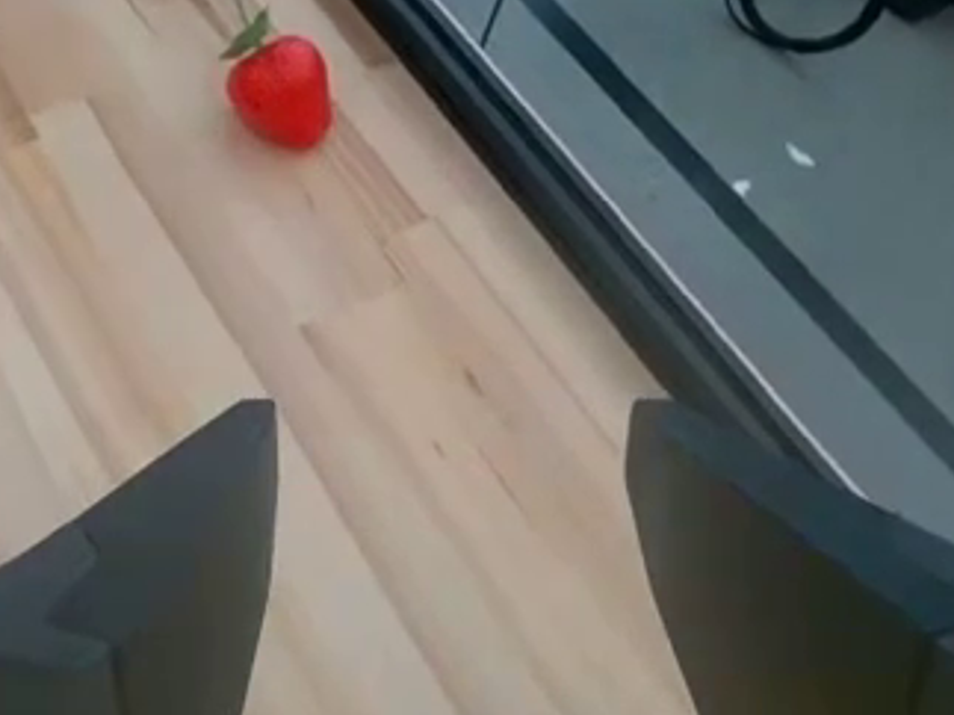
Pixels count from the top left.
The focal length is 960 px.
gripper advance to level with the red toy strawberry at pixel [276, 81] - 26.2 cm
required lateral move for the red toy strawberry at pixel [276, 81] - left
